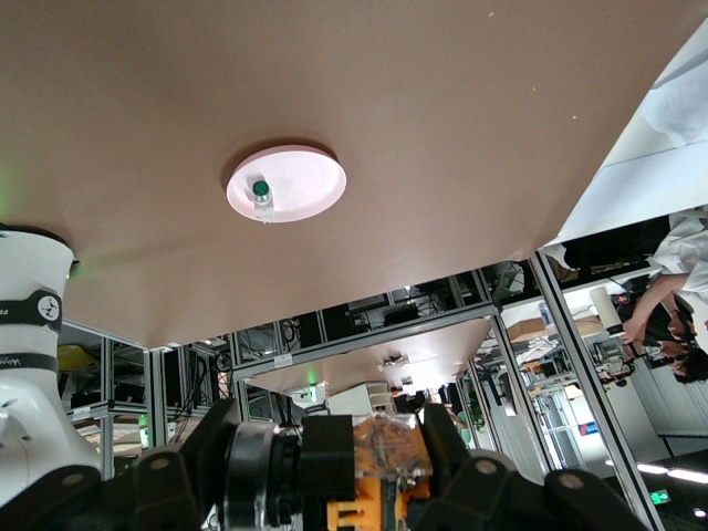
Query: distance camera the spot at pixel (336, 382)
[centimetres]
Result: 255.7 cm
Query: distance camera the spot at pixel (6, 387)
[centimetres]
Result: 56.1 cm
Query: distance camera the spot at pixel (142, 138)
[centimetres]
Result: 52.6 cm
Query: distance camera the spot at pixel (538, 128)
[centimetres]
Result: 69.5 cm
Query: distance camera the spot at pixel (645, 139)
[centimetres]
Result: 81.0 cm
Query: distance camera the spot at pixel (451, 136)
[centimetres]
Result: 66.1 cm
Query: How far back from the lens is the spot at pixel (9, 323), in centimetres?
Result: 58.3 cm
